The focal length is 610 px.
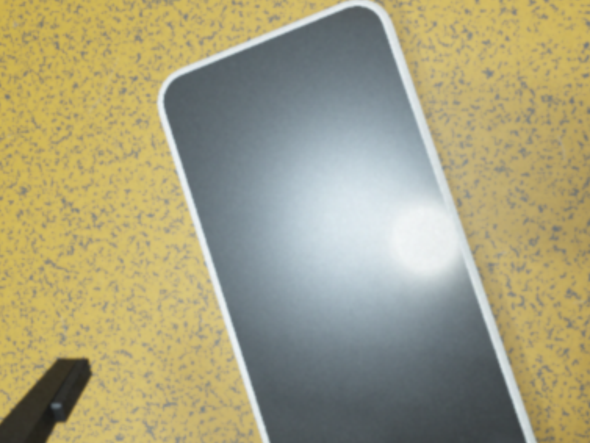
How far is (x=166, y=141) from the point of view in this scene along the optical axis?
18.4cm

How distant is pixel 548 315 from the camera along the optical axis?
15.7cm

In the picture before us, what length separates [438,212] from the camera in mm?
156

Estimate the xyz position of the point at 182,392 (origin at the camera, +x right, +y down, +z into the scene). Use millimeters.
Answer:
(-33, 51, 181)

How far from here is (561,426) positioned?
0.156 meters

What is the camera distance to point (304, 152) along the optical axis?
0.165 meters

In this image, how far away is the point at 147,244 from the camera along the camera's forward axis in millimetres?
185

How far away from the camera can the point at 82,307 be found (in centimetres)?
19.0

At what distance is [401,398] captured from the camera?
158mm

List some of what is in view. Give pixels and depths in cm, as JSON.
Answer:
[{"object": "phone", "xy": [351, 291], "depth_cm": 16.1}]
